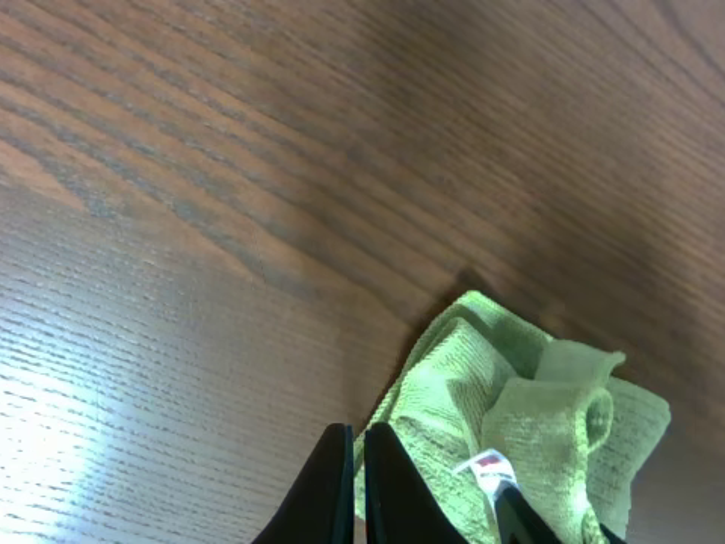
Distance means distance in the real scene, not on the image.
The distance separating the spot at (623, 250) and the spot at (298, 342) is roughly 8 inches.
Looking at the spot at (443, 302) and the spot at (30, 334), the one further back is the spot at (443, 302).
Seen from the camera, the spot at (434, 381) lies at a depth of 9 inches.
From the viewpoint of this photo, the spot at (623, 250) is 11 inches away.
